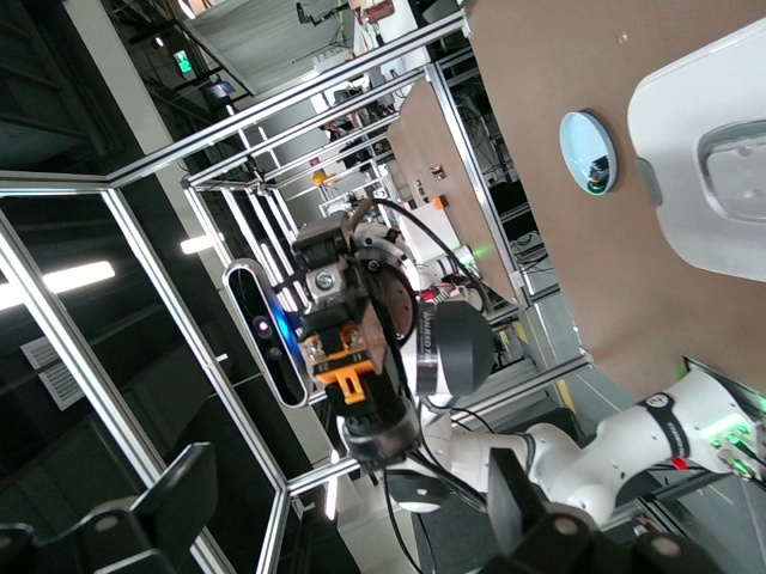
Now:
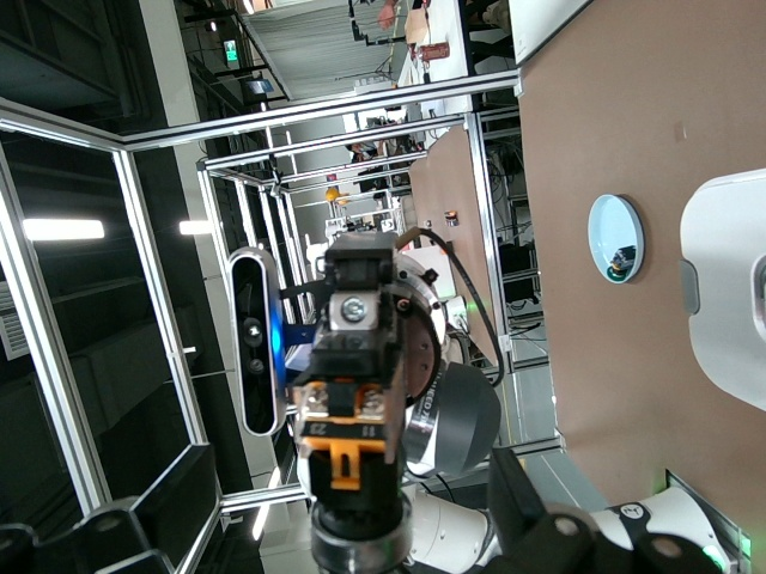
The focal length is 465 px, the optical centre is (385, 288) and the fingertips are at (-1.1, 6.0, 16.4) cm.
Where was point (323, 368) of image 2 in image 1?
[313, 326]
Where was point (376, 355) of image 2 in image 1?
[347, 305]
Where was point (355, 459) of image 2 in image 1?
[355, 379]
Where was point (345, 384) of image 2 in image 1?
[331, 330]
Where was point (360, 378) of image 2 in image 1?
[341, 323]
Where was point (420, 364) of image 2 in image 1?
[401, 307]
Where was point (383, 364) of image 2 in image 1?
[355, 309]
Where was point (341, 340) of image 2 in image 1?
[323, 304]
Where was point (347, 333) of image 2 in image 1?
[326, 297]
